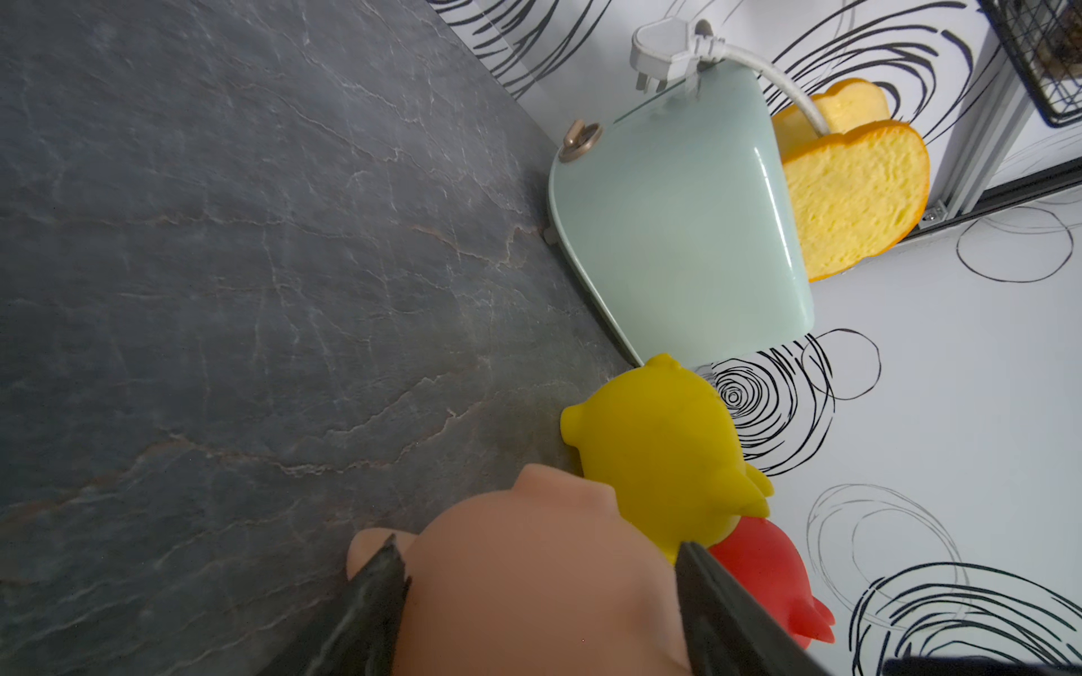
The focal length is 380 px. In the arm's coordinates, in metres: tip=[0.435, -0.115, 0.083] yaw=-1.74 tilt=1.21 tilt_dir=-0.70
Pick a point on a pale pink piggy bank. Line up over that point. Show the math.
Pale pink piggy bank: at (544, 590)
Going straight down, the gripper lands at: (537, 555)
Offset right in the picture ≈ -0.003 m
Offset up in the picture ≈ -0.007 m
Picture right, in the arm's axes = (cos(yaw), sin(yaw)) = (cos(-1.74), sin(-1.74)) = (-0.168, -0.986)
Picture up, in the arm's axes = (-sin(yaw), cos(yaw)) = (0.986, -0.168)
Move = offset right * picture right + offset up * picture up = -0.003 * (-0.168, -0.986) + (-0.007) * (0.986, -0.168) = (-0.006, 0.004) m
Goal = tip + move = (0.435, -0.115) + (-0.006, 0.004) = (0.429, -0.111) m
Length of the move = sqrt((-0.006)^2 + 0.004^2) = 0.007 m
Lined up before moving (within 0.02 m)? 0.007 < 0.02, so yes
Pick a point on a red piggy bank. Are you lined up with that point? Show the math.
Red piggy bank: at (767, 579)
Going straight down, the gripper lands at: (537, 555)
Offset right in the picture ≈ 0.332 m
Offset up in the picture ≈ -0.022 m
Picture right, in the arm's axes = (cos(yaw), sin(yaw)) = (cos(-1.74), sin(-1.74)) = (-0.168, -0.986)
Picture up, in the arm's axes = (-sin(yaw), cos(yaw)) = (0.986, -0.168)
Move = offset right * picture right + offset up * picture up = 0.332 * (-0.168, -0.986) + (-0.022) * (0.986, -0.168) = (-0.077, -0.324) m
Goal = tip + move = (0.435, -0.115) + (-0.077, -0.324) = (0.358, -0.439) m
Length of the move = sqrt((-0.077)^2 + (-0.324)^2) = 0.333 m
Lined up (within 0.02 m)? 0.333 >= 0.02, so no
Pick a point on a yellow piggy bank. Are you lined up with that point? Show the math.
Yellow piggy bank: at (655, 445)
Going straight down, the gripper lands at: (537, 555)
Offset right in the picture ≈ 0.131 m
Offset up in the picture ≈ 0.050 m
Picture right, in the arm's axes = (cos(yaw), sin(yaw)) = (cos(-1.74), sin(-1.74)) = (-0.168, -0.986)
Picture up, in the arm's axes = (-sin(yaw), cos(yaw)) = (0.986, -0.168)
Move = offset right * picture right + offset up * picture up = 0.131 * (-0.168, -0.986) + 0.050 * (0.986, -0.168) = (0.027, -0.138) m
Goal = tip + move = (0.435, -0.115) + (0.027, -0.138) = (0.462, -0.253) m
Length of the move = sqrt(0.027^2 + (-0.138)^2) = 0.141 m
Lined up (within 0.02 m)? 0.141 >= 0.02, so no
